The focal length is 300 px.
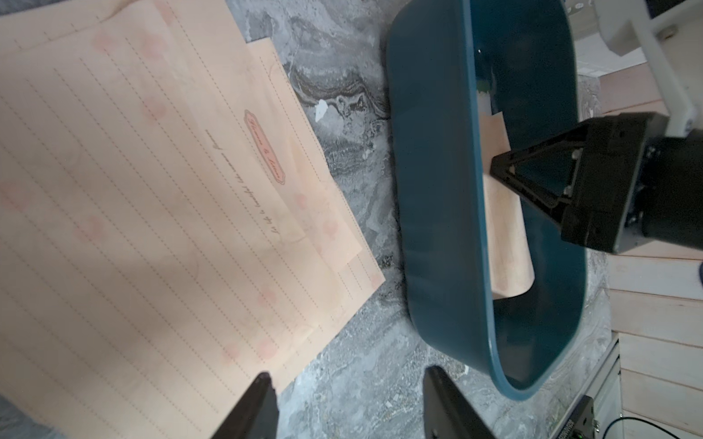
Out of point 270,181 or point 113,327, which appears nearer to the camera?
point 113,327

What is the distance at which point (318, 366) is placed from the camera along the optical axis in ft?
0.531

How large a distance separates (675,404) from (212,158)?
2.701 feet

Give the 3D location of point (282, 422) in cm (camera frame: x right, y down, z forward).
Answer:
(-3.4, 9.3, 15.0)

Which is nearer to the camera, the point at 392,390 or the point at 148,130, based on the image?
the point at 148,130

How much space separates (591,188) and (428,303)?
106mm

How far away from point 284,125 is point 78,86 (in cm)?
7.7

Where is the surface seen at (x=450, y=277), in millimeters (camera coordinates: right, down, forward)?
(52, 29, 160)

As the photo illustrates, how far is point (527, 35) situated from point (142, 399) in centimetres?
31.1

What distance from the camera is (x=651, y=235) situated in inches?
6.12

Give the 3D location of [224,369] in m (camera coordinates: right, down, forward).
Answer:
(-0.055, 0.060, 0.130)

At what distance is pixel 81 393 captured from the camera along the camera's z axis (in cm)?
10.2

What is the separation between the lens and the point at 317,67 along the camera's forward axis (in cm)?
16.1

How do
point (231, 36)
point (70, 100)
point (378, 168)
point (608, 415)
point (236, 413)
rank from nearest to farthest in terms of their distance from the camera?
1. point (236, 413)
2. point (70, 100)
3. point (231, 36)
4. point (378, 168)
5. point (608, 415)

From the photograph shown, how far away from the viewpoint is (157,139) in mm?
114

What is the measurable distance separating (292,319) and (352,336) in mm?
44

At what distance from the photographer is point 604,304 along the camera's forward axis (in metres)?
0.526

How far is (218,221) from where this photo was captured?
0.128m

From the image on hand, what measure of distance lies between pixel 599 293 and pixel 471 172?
0.533 m

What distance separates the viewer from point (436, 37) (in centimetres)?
14.7

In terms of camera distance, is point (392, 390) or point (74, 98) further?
point (392, 390)

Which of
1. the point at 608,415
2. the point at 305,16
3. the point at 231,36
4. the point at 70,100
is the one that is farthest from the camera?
the point at 608,415

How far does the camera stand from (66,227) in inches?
3.89
